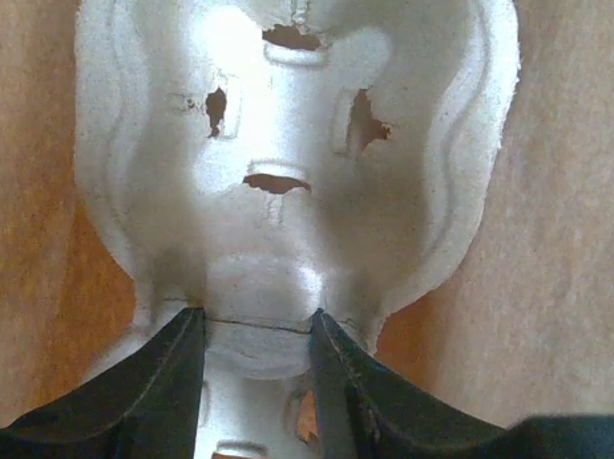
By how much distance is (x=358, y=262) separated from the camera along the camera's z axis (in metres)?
0.145

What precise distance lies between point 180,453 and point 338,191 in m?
0.077

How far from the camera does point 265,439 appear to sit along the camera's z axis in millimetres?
154

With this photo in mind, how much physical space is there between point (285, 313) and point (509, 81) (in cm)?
8.0

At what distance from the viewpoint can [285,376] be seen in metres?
0.146

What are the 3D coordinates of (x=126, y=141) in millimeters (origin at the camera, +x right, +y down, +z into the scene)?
(-47, -23, 133)

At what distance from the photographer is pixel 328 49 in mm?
133

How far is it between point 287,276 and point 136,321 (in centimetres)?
4.5

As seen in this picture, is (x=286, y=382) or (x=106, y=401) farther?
(x=286, y=382)

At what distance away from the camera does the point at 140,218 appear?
0.457 feet

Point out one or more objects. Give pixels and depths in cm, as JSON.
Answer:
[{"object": "pulp cup carrier", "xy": [293, 135], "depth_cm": 13.9}]

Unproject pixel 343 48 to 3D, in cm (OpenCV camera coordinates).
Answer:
(0.9, -4.5, 13.3)

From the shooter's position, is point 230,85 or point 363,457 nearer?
point 363,457

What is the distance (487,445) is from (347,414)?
0.147 ft

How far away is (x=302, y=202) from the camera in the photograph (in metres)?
0.143

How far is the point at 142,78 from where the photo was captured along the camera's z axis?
13.1cm

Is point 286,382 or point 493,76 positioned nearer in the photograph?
point 493,76

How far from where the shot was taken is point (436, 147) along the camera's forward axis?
13.5 cm
